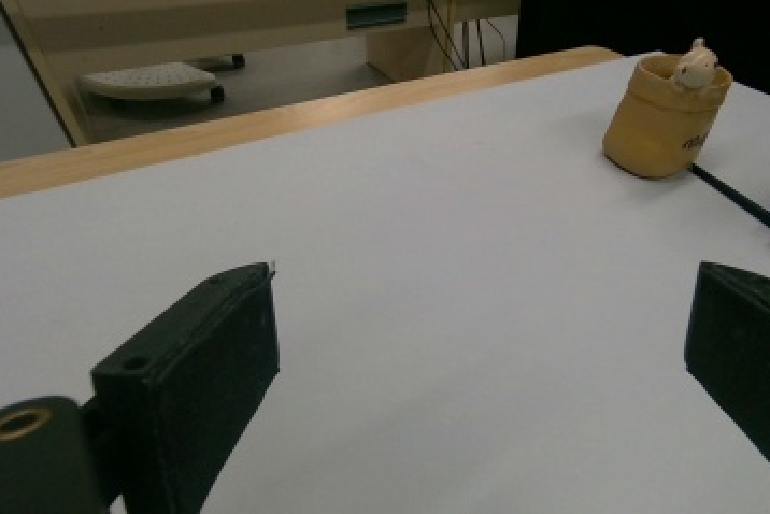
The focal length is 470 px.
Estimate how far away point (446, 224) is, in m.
0.323
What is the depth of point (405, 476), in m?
0.195
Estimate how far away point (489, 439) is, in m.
0.209
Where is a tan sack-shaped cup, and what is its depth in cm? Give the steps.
Pixel: (654, 136)
Endpoints: (628, 88), (710, 126)
Size in pixels = sqrt((710 - 628)^2 + (126 - 88)^2) = 90 px
True size: about 7.0 cm
Depth = focal length * true size / size in pixels = 470 * 7.0 / 90 = 36.6 cm
